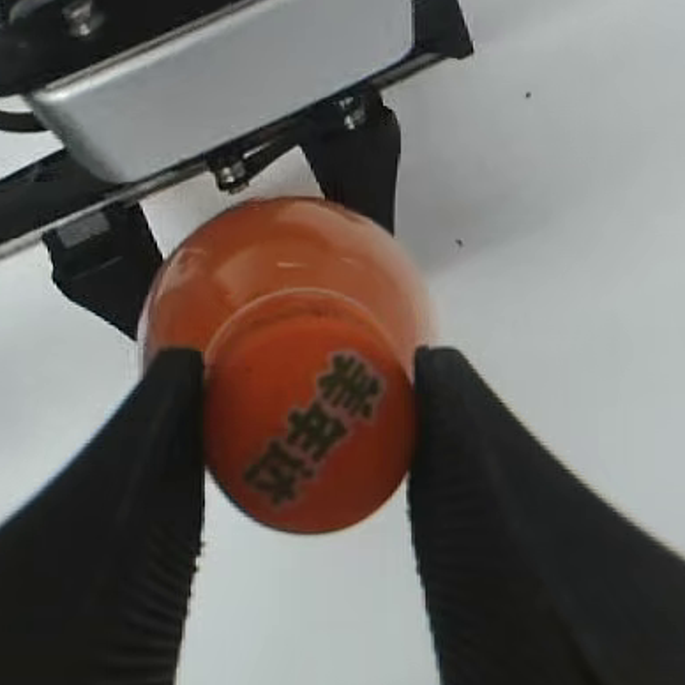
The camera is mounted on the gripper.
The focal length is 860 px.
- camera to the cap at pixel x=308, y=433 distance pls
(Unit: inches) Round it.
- 4 inches
